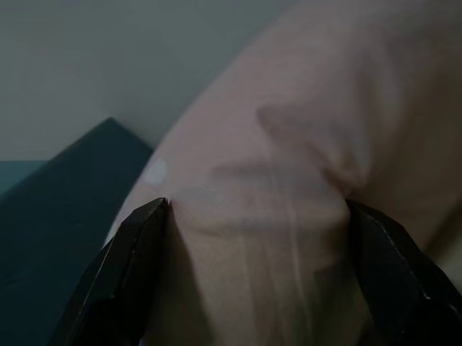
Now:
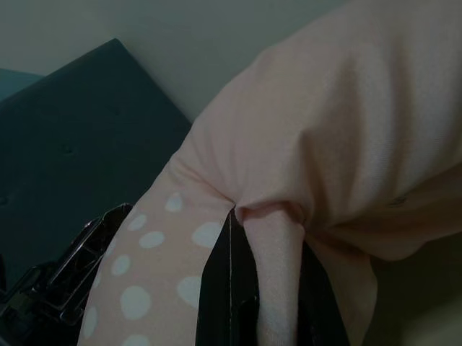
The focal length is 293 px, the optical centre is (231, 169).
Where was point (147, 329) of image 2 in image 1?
out of view
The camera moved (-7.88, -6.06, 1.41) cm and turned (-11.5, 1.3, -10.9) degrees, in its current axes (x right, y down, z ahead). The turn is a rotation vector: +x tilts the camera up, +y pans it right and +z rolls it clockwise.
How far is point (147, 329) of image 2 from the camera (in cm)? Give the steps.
Same point in image 1: out of view, so can't triangulate
Depth by eye ~ 10.2 cm
